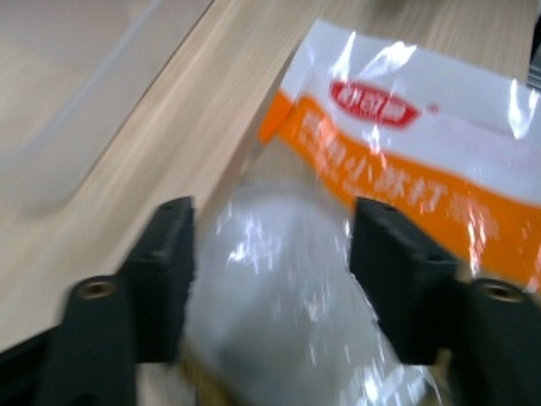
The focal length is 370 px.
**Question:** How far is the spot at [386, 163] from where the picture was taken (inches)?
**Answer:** 6.5 inches

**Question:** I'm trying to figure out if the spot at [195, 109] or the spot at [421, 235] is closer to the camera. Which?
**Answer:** The spot at [421, 235]

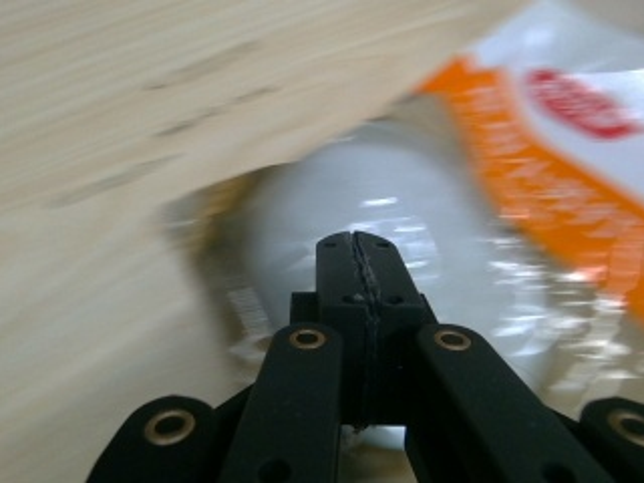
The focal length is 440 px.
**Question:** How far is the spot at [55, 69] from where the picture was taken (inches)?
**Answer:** 7.1 inches

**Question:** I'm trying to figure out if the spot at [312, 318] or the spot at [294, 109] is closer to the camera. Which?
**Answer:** The spot at [312, 318]

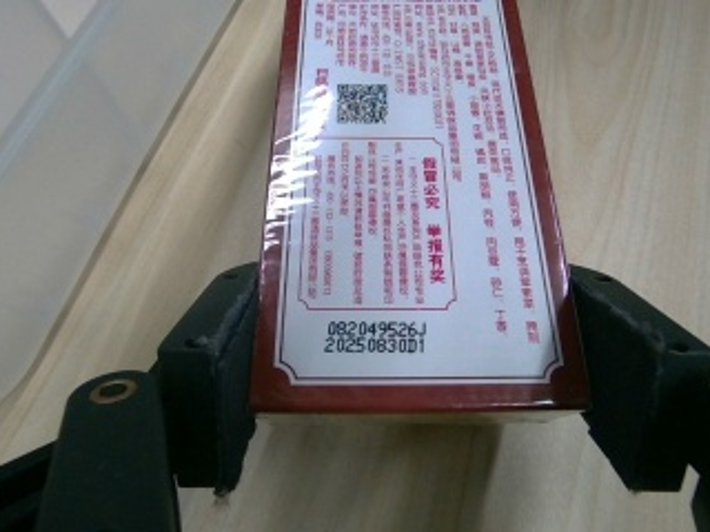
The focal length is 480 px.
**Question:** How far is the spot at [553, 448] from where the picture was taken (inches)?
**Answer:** 4.6 inches

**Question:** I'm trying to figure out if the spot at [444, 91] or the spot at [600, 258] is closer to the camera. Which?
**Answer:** The spot at [444, 91]

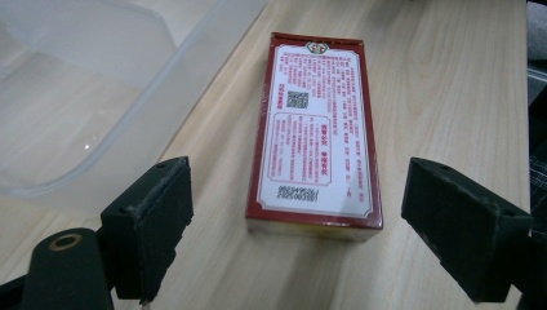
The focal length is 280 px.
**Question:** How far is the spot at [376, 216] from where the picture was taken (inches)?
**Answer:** 4.6 inches

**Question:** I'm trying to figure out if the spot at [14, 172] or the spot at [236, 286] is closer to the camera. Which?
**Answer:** The spot at [236, 286]

